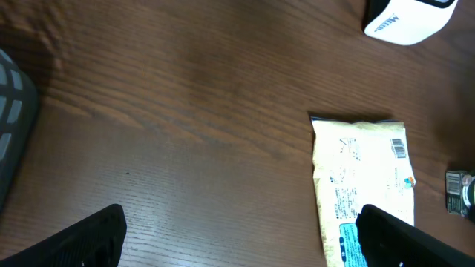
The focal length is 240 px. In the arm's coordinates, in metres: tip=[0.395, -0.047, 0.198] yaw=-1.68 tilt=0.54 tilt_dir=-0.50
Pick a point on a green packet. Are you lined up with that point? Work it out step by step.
Green packet: pixel (459, 178)
Where the gripper would land: (201, 167)
Offset right in the picture ~ 0.381 m
Offset up in the picture ~ -0.020 m
Picture right, in the arm's axes = (cos(yaw), sin(yaw)) = (cos(-1.68), sin(-1.68)) = (-0.109, -0.994)
Picture up, in the arm's axes = (-sin(yaw), cos(yaw)) = (0.994, -0.109)
Move = offset right * picture right + offset up * picture up = 0.381 * (-0.109, -0.994) + (-0.020) * (0.994, -0.109) = (-0.061, -0.377) m
Target = tip + move = (0.395, -0.047) + (-0.061, -0.377) = (0.334, -0.424) m
Length of the move = sqrt((-0.061)**2 + (-0.377)**2) = 0.382 m
Lined up (within 0.02 m)? 0.382 >= 0.02, so no
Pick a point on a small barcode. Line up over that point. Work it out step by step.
Small barcode: pixel (398, 144)
Where the gripper would land: (201, 167)
Offset right in the picture ~ 0.238 m
Offset up in the picture ~ 0.029 m
Picture right, in the arm's axes = (cos(yaw), sin(yaw)) = (cos(-1.68), sin(-1.68)) = (-0.109, -0.994)
Picture up, in the arm's axes = (-sin(yaw), cos(yaw)) = (0.994, -0.109)
Move = offset right * picture right + offset up * picture up = 0.238 * (-0.109, -0.994) + 0.029 * (0.994, -0.109) = (0.003, -0.240) m
Target = tip + move = (0.395, -0.047) + (0.003, -0.240) = (0.398, -0.287) m
Length of the move = sqrt(0.003**2 + (-0.240)**2) = 0.240 m
Lined up before the move (within 0.02 m)? 0.240 >= 0.02, so no
